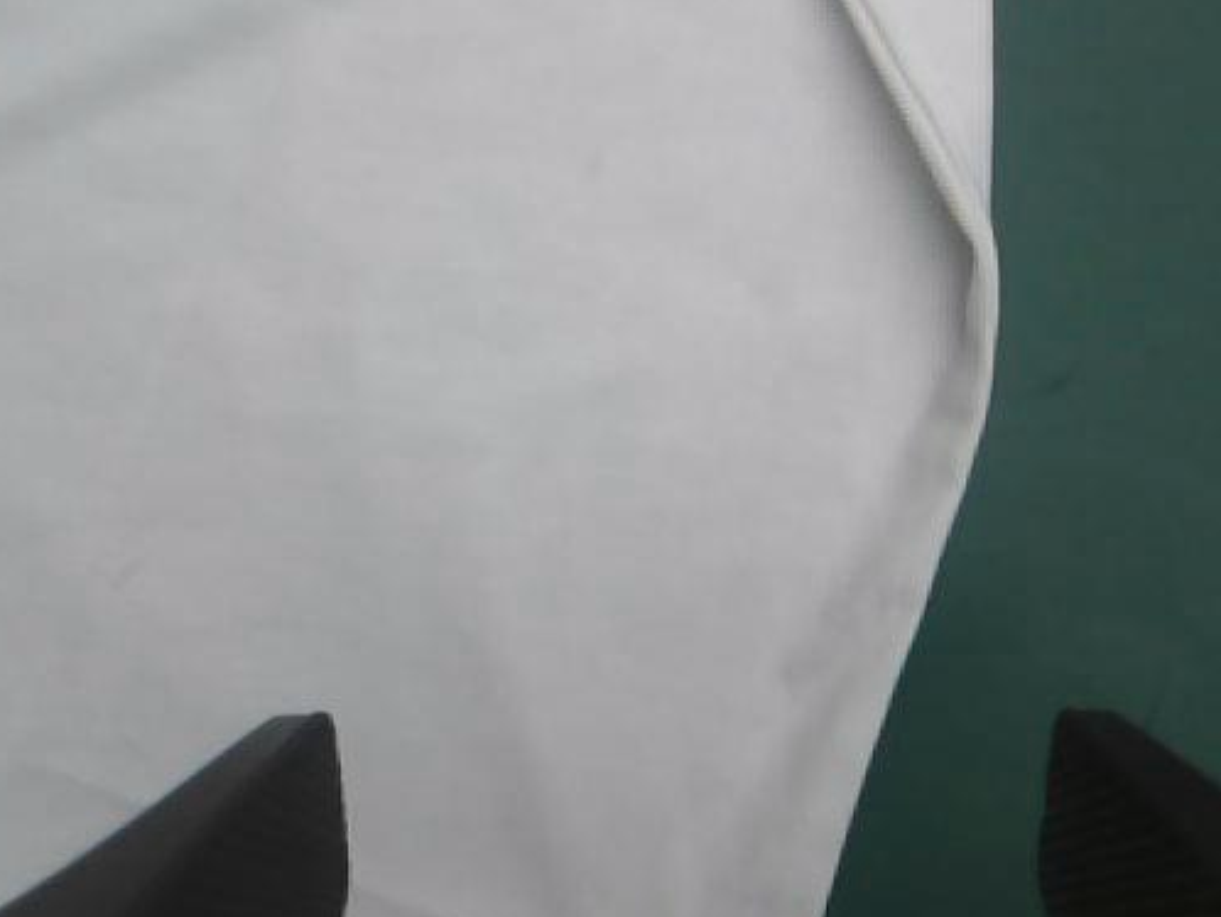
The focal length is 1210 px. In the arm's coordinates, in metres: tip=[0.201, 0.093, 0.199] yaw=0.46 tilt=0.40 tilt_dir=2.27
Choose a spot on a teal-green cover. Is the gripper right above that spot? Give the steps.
Teal-green cover: pixel (1205, 543)
Where the gripper would land: (736, 658)
Error right in the image ≈ 0.091 m
Error up in the image ≈ 0.026 m
Image right, in the arm's axes = (cos(yaw), sin(yaw)) = (cos(0.46), sin(0.46)) = (0.896, 0.444)
Image up, in the arm's axes = (-sin(yaw), cos(yaw)) = (-0.444, 0.896)
Move = error right × image right + error up × image up = 0.091 × (0.896, 0.444) + 0.026 × (-0.444, 0.896) = (0.070, 0.064) m
Target = tip + move = (0.201, 0.093) + (0.070, 0.064) = (0.271, 0.157) m
Distance to move = √(0.070² + 0.064²) = 0.095 m
Lined up (within 0.02 m)? 0.095 ≥ 0.02, so no
